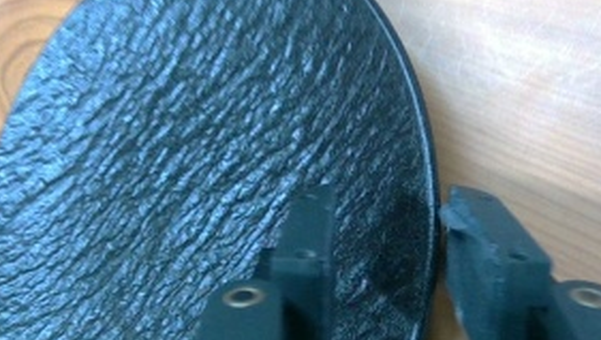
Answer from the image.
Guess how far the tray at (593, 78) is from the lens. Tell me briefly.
Looks like 11.0 cm.
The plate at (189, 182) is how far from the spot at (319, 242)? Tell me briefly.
About 10.3 cm.
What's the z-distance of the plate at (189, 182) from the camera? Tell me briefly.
17.2 cm or so.
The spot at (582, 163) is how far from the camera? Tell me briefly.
10.8 cm from the camera.
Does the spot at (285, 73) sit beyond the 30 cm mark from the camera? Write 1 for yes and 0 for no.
0
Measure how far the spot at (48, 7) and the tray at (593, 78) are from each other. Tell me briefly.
roughly 27.4 cm
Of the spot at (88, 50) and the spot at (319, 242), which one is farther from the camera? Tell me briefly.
The spot at (88, 50) is deeper.
